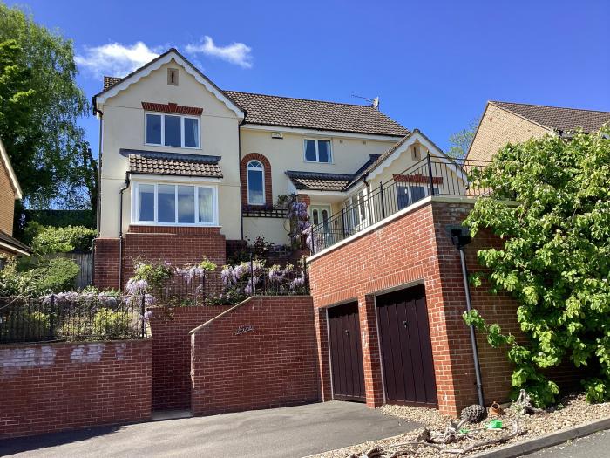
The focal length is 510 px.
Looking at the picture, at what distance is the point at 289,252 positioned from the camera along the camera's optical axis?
18.1 meters

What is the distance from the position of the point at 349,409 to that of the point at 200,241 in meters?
8.19

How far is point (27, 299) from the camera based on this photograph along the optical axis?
428 inches

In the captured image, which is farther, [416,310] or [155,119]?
[155,119]

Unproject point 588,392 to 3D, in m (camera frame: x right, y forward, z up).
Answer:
(4.42, 7.88, -2.54)

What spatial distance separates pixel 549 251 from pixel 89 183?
2759 centimetres

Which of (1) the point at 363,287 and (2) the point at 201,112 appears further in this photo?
(2) the point at 201,112

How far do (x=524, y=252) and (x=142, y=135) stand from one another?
545 inches

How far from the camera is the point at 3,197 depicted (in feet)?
69.5

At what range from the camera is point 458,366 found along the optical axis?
8.05 m

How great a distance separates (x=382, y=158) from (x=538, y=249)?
1104 centimetres

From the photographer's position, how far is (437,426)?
25.4 feet

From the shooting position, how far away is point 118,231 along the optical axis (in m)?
16.6

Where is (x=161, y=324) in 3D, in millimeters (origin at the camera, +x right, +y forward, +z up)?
(-3497, 12336, -2317)

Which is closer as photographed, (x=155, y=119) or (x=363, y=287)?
(x=363, y=287)

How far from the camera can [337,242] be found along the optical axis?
11750 mm

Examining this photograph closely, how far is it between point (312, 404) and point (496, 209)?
6.27m

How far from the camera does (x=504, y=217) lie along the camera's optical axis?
27.7ft

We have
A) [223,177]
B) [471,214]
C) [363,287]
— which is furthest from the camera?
[223,177]

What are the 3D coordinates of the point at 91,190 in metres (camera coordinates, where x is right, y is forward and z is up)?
(-12.48, 29.61, 2.25)

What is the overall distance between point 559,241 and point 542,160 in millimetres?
1806

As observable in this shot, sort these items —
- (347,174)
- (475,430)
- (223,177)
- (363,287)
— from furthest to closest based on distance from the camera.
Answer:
(347,174) → (223,177) → (363,287) → (475,430)

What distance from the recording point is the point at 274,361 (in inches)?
475
